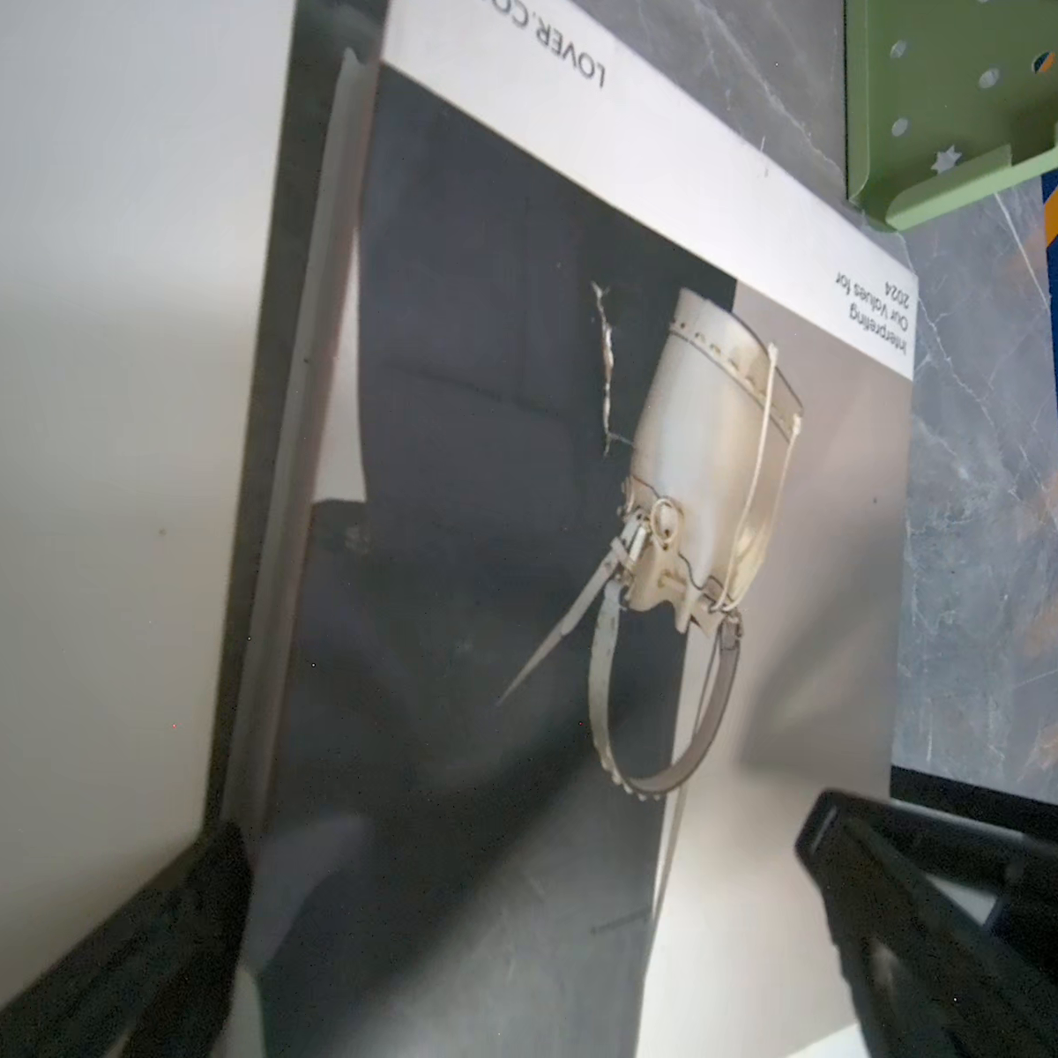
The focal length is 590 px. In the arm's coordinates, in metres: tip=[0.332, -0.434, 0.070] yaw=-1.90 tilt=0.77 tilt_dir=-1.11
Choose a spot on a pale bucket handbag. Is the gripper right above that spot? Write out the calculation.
Pale bucket handbag: pixel (703, 477)
Going straight down, the gripper lands at: (502, 839)
Offset right in the picture ≈ 0.049 m
Offset up in the picture ≈ 0.061 m
Picture right, in the arm's axes = (cos(yaw), sin(yaw)) = (cos(-1.90), sin(-1.90)) = (-0.323, -0.946)
Picture up, in the arm's axes = (-sin(yaw), cos(yaw)) = (0.946, -0.323)
Move = offset right × picture right + offset up × picture up = 0.049 × (-0.323, -0.946) + 0.061 × (0.946, -0.323) = (0.042, -0.066) m
Target = tip + move = (0.332, -0.434) + (0.042, -0.066) = (0.374, -0.500) m
Length of the move = √(0.042² + (-0.066)²) = 0.078 m
Lined up (within 0.02 m)? 0.078 ≥ 0.02, so no
